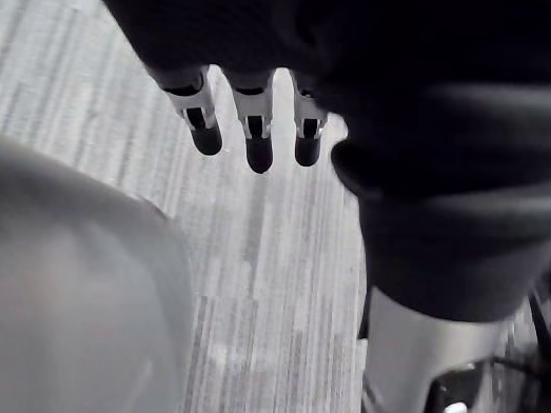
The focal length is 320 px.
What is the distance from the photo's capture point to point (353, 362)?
0.703m

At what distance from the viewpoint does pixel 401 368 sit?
90 millimetres

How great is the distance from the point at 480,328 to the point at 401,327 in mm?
18

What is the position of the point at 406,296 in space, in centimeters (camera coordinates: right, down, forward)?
(3.3, 2.3, 7.9)

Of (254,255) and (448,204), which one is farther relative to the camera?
(254,255)

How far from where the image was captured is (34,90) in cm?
47.4

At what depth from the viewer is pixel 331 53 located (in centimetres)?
6.4

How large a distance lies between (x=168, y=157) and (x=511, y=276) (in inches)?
21.64

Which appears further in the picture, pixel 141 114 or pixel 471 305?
pixel 141 114

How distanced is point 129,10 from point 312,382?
708 mm

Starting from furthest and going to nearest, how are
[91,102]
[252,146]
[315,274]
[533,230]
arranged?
[315,274], [91,102], [252,146], [533,230]

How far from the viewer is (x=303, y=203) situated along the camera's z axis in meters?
0.686

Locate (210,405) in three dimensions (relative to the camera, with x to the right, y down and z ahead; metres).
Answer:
(-0.109, 0.335, 0.554)

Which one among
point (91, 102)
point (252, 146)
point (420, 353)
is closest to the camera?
point (420, 353)

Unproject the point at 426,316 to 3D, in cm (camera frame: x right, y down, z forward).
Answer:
(3.7, 2.7, 7.7)

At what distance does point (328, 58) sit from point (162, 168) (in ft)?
1.719

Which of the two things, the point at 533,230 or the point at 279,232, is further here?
the point at 279,232

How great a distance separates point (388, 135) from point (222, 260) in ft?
1.805

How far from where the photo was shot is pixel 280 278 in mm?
643

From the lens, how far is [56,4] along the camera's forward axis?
0.499 meters

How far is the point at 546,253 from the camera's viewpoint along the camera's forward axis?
0.062 metres

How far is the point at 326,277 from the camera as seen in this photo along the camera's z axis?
694 mm

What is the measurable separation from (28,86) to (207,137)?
44.3 cm
